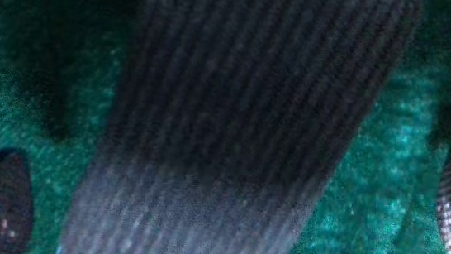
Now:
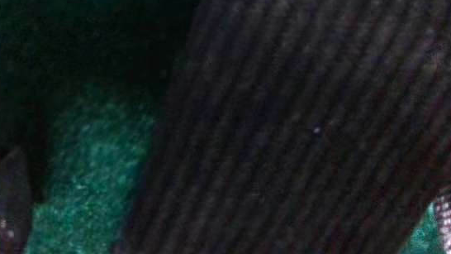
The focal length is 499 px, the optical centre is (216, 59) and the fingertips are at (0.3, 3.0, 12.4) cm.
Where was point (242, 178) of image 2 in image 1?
[195, 101]
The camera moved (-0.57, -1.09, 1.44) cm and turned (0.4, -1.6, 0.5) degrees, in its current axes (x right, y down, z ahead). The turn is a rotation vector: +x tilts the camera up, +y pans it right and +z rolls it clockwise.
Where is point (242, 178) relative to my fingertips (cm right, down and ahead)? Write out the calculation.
Match in image 1: (195, 101)
Lens distortion: small
With the camera's turn undone = (195, 101) rotated by (-0.4, 1.6, -0.5) degrees = (209, 105)
Shift in y = 105 - 178 = -73 px
Pixels from centre = 105 - 59 = 46 px
Depth = (focal length * move down - pixels from centre * move ahead) / shift = (499 * (-1.09) - 46 * 1.44) / (-73) = (-543.91 - 66.24) / (-73) = -610.15 / (-73) = 8.4 cm
Right of the camera = (x - centre x) * depth / focal length = (242 - 216) * 8.4 / 499 = 0.4 cm
Down from the camera = (y - centre y) * depth / focal length = (178 - 59) * 8.4 / 499 = 2.0 cm
Offset = (right, down, depth) - fingertips = (0.4, 2.0, 8.4) - (0.3, 3.0, 12.4) = (0.1, -1.0, -4.0) cm
Between the fingers? no
